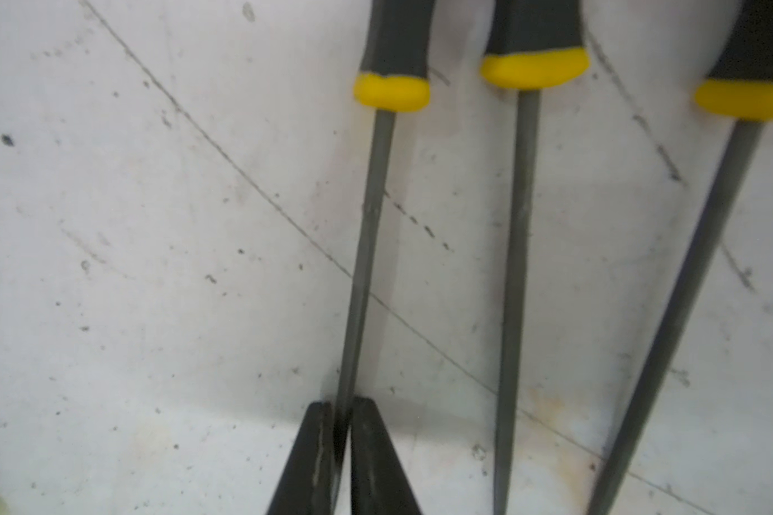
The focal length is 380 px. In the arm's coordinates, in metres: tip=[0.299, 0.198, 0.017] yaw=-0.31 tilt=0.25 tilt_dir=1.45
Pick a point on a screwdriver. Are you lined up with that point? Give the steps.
Screwdriver: at (772, 80)
Where the gripper would land: (339, 417)
Offset right in the image ≈ 0.070 m
Offset up in the image ≈ 0.077 m
Image right, in the arm's axes = (cos(yaw), sin(yaw)) = (cos(-0.31), sin(-0.31)) = (0.952, -0.305)
Image up, in the arm's axes = (-sin(yaw), cos(yaw)) = (0.305, 0.952)
Move = offset right * image right + offset up * image up = 0.070 * (0.952, -0.305) + 0.077 * (0.305, 0.952) = (0.090, 0.052) m
New position = tip + move = (0.299, 0.198) + (0.090, 0.052) = (0.389, 0.250) m
Distance to move = sqrt(0.090^2 + 0.052^2) = 0.104 m
Lined up (within 0.02 m)? 0.104 >= 0.02, so no
